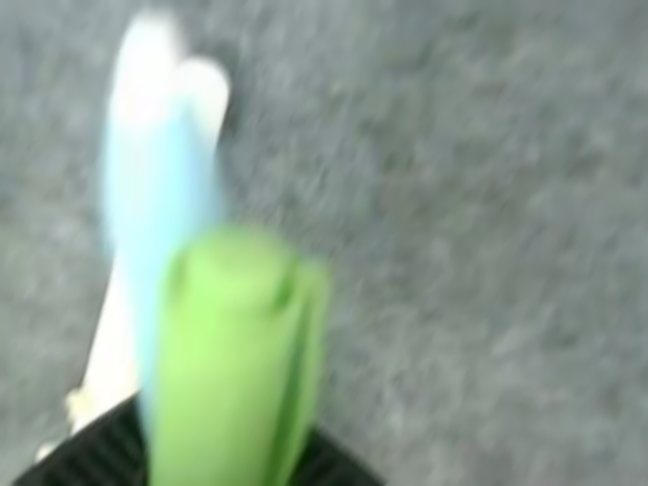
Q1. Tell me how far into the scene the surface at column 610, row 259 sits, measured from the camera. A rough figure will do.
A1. 152 mm

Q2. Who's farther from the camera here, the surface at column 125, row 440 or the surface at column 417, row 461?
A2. the surface at column 417, row 461

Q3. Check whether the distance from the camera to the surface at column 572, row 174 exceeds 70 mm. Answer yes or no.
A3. yes

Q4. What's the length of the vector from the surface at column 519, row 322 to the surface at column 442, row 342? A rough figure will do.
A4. 16 mm

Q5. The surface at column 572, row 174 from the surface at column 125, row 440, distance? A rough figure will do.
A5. 96 mm

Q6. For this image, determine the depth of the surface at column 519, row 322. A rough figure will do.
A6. 153 mm

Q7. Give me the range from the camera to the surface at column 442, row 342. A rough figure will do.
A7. 152 mm

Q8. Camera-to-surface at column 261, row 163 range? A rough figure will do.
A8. 142 mm

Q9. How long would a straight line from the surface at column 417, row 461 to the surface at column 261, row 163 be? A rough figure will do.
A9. 70 mm

